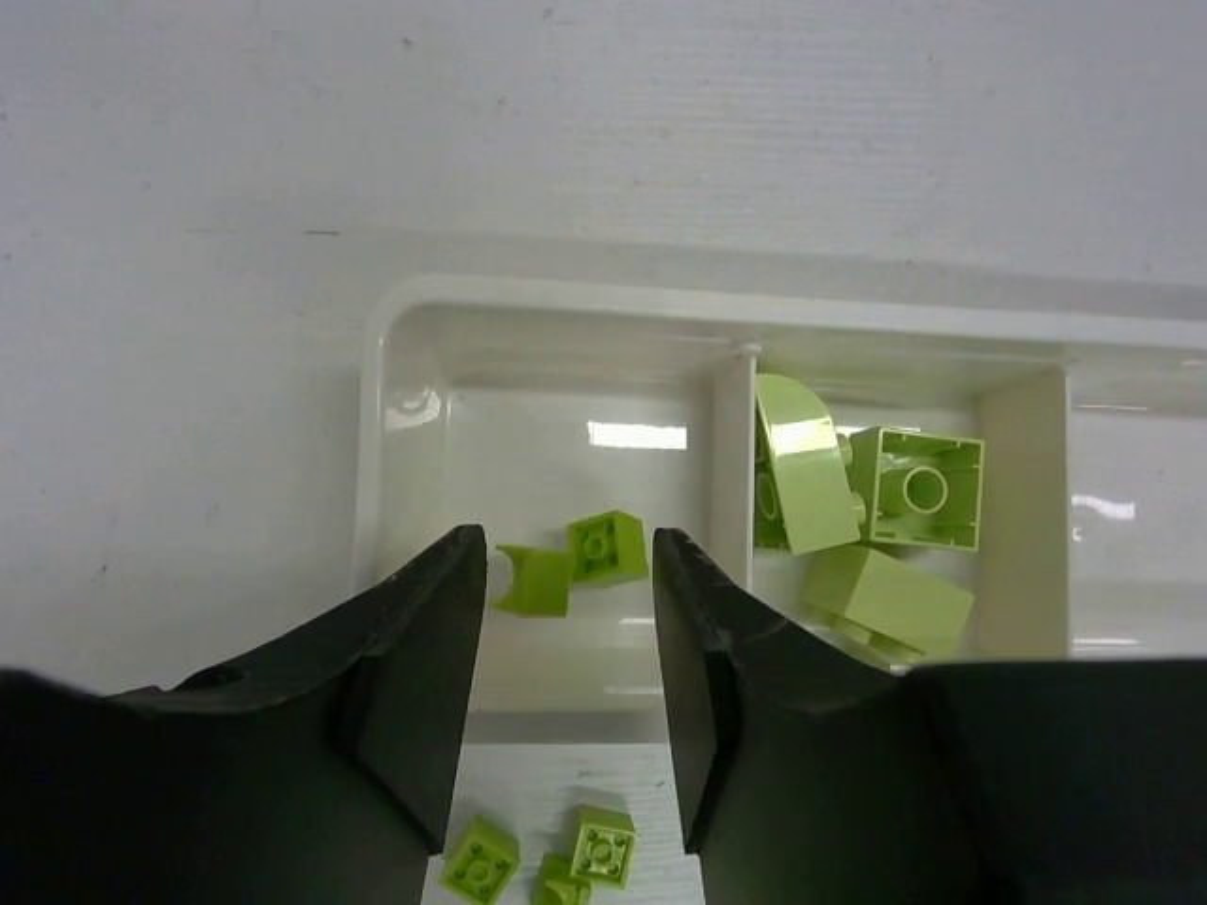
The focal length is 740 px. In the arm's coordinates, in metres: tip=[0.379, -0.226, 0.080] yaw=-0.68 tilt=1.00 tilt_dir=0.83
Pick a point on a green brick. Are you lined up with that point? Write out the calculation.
Green brick: pixel (606, 542)
Where the gripper would land, going straight down: (568, 544)
Gap right in the picture ≈ 0.010 m
Gap up in the picture ≈ 0.000 m
Picture right, in the arm's axes = (cos(yaw), sin(yaw)) = (cos(-0.68), sin(-0.68)) = (0.778, -0.629)
Picture up, in the arm's axes = (-sin(yaw), cos(yaw)) = (0.629, 0.778)
Move = gap right · picture right + gap up · picture up = 0.010 · (0.778, -0.629) + 0.000 · (0.629, 0.778) = (0.008, -0.006) m
Target = tip + move = (0.379, -0.226) + (0.008, -0.006) = (0.387, -0.232) m
Distance to move = √(0.008² + (-0.006)²) = 0.010 m
Lined up (within 0.02 m)? 0.010 < 0.02, so yes
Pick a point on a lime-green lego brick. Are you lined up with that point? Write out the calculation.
Lime-green lego brick: pixel (915, 481)
Where the gripper would land, going straight down: (568, 544)
Gap right in the picture ≈ 0.096 m
Gap up in the picture ≈ 0.016 m
Picture right, in the arm's axes = (cos(yaw), sin(yaw)) = (cos(-0.68), sin(-0.68)) = (0.778, -0.629)
Picture up, in the arm's axes = (-sin(yaw), cos(yaw)) = (0.629, 0.778)
Move = gap right · picture right + gap up · picture up = 0.096 · (0.778, -0.629) + 0.016 · (0.629, 0.778) = (0.085, -0.048) m
Target = tip + move = (0.379, -0.226) + (0.085, -0.048) = (0.464, -0.274) m
Distance to move = √(0.085² + (-0.048)²) = 0.098 m
Lined up (within 0.02 m)? 0.098 ≥ 0.02, so no
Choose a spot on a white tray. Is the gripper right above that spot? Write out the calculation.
White tray: pixel (530, 406)
Where the gripper would land, going straight down: (568, 544)
Gap right in the picture ≈ -0.010 m
Gap up in the picture ≈ 0.039 m
Picture right, in the arm's axes = (cos(yaw), sin(yaw)) = (cos(-0.68), sin(-0.68)) = (0.778, -0.629)
Picture up, in the arm's axes = (-sin(yaw), cos(yaw)) = (0.629, 0.778)
Move = gap right · picture right + gap up · picture up = -0.010 · (0.778, -0.629) + 0.039 · (0.629, 0.778) = (0.017, 0.037) m
Target = tip + move = (0.379, -0.226) + (0.017, 0.037) = (0.396, -0.189) m
Distance to move = √(0.017² + 0.037²) = 0.041 m
Lined up (within 0.02 m)? 0.041 ≥ 0.02, so no
